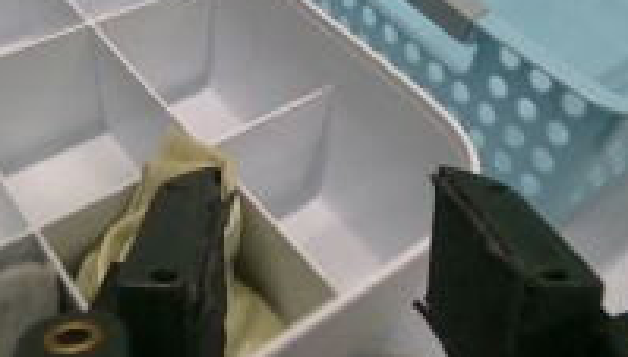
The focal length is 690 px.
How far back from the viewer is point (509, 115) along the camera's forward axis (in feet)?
0.917

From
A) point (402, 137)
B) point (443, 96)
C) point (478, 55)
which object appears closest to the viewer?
point (402, 137)

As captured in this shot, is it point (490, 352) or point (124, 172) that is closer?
point (490, 352)

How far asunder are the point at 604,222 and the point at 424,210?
11.2cm

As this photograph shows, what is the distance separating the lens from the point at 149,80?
300 millimetres

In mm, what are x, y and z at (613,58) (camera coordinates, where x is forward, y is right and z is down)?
(389, 163, -66)

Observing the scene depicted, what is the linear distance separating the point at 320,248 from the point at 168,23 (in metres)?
0.115

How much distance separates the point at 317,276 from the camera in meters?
0.204

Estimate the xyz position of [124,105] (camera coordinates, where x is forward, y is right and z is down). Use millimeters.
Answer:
(267, -75, -29)

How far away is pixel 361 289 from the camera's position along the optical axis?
0.578ft

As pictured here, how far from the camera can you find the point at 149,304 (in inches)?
2.80

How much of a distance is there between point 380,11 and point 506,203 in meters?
0.234

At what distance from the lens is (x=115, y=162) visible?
287mm

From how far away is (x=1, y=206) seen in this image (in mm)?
229

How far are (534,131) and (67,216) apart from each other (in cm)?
17.7

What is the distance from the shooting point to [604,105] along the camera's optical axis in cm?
23.4

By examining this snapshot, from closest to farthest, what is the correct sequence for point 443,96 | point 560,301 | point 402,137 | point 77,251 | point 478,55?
point 560,301 → point 77,251 → point 402,137 → point 478,55 → point 443,96

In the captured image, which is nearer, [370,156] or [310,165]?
[370,156]

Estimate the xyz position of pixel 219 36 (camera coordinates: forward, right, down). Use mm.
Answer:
(306, -43, -64)

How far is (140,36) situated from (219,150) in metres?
0.083

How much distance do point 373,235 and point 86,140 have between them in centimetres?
13.0

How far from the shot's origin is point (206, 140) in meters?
0.305

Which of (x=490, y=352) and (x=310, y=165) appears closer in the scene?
(x=490, y=352)
